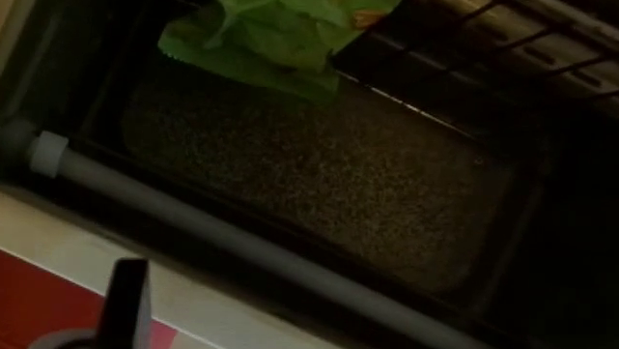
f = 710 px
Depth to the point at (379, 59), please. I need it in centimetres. ~37.1 cm
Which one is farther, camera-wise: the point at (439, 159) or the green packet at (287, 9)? the point at (439, 159)
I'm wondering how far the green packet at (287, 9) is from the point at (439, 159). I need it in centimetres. ~19.8 cm
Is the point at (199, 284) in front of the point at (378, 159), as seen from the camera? yes
